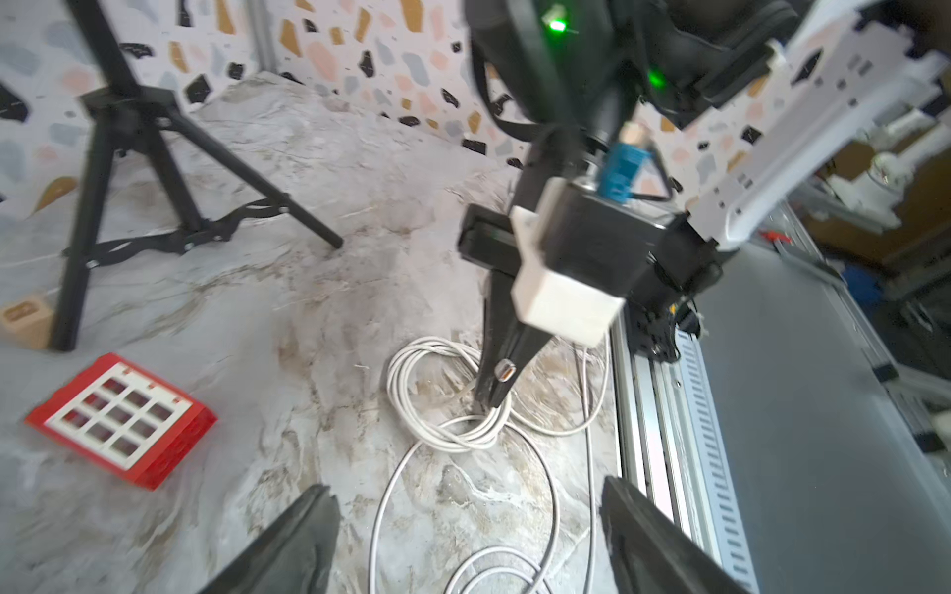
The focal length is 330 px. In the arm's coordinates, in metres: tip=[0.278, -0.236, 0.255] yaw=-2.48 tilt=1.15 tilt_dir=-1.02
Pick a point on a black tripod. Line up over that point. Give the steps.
Black tripod: pixel (130, 110)
Going straight down, the gripper lands at: (403, 559)
Offset right in the picture ≈ -0.265 m
Offset up in the picture ≈ 0.271 m
Picture right, in the arm's axes = (cos(yaw), sin(yaw)) = (cos(-2.48), sin(-2.48)) = (-0.789, -0.614)
Picture up, in the arm's axes = (-sin(yaw), cos(yaw)) = (0.614, -0.789)
Move = offset right · picture right + offset up · picture up = -0.265 · (-0.789, -0.614) + 0.271 · (0.614, -0.789) = (0.375, -0.051) m
Goal = tip + move = (0.278, -0.236) + (0.375, -0.051) = (0.653, -0.287) m
Distance to move = √(0.375² + (-0.051)²) = 0.378 m
Lined up before moving (within 0.02 m)? 0.378 ≥ 0.02, so no
